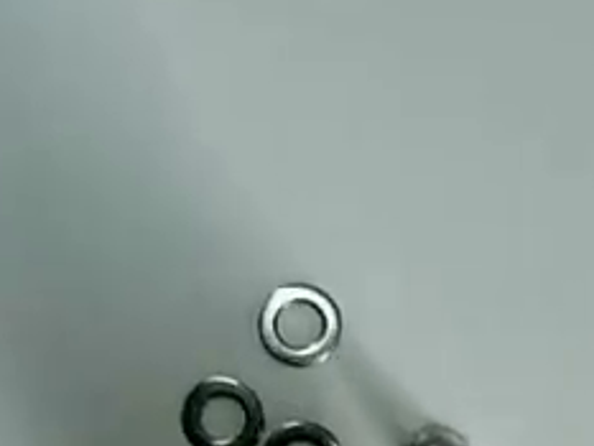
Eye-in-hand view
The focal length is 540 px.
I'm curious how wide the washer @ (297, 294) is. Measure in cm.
1.9

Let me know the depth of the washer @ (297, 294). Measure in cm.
12.7

